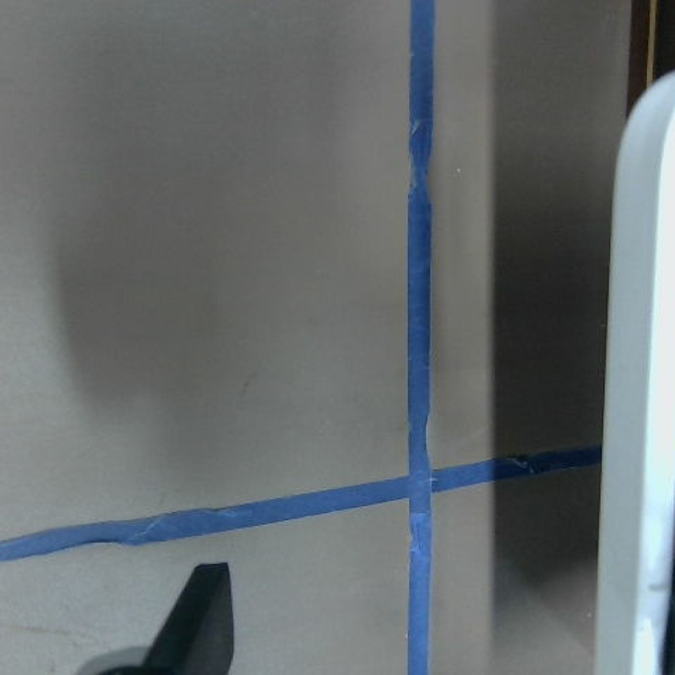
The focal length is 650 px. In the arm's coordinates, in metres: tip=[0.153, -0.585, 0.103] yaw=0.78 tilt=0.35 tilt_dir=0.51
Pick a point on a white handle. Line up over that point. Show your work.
White handle: at (653, 421)
Spot straight below the gripper: (315, 434)
Error right in the image ≈ 0.038 m
Error up in the image ≈ 0.044 m
Image right, in the arm's axes = (cos(yaw), sin(yaw)) = (cos(0.78), sin(0.78)) = (0.711, 0.703)
Image up, in the arm's axes = (-sin(yaw), cos(yaw)) = (-0.703, 0.711)
Move = error right × image right + error up × image up = 0.038 × (0.711, 0.703) + 0.044 × (-0.703, 0.711) = (-0.004, 0.058) m
Target = tip + move = (0.153, -0.585) + (-0.004, 0.058) = (0.149, -0.527) m
Length of the move = √((-0.004)² + 0.058²) = 0.058 m
Already lined up (within 0.02 m)? 0.058 ≥ 0.02, so no
